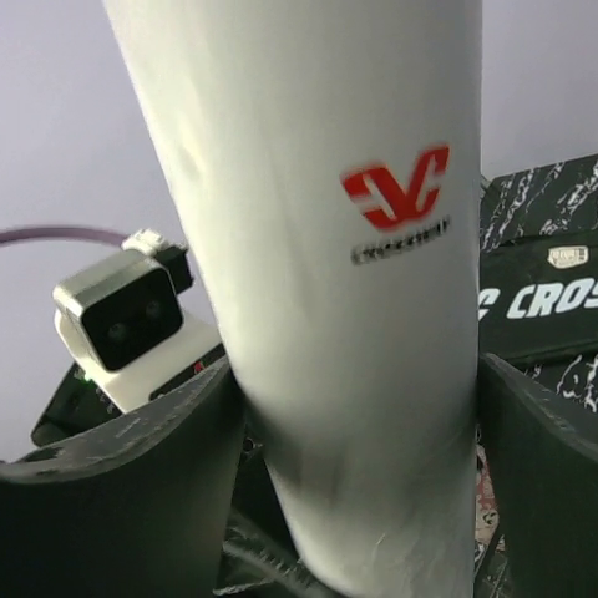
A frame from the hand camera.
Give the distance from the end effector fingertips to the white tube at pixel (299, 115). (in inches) 3.6
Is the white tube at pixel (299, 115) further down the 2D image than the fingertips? no
